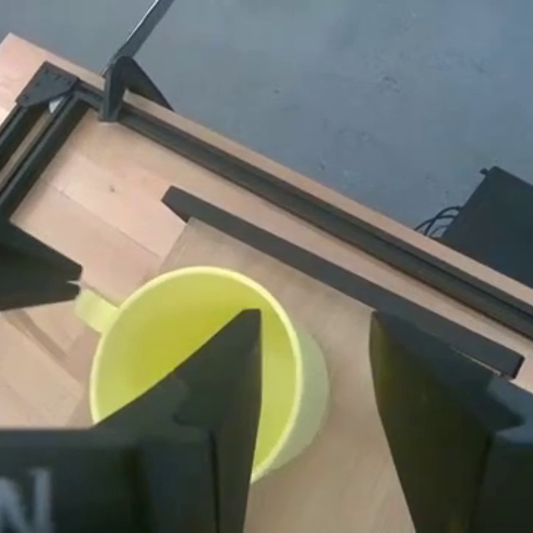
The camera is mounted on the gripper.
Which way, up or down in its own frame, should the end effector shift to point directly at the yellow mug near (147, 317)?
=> down
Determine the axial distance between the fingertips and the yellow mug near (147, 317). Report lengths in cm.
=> 8.1 centimeters
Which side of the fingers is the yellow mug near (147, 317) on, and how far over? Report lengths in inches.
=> 2.4 inches left
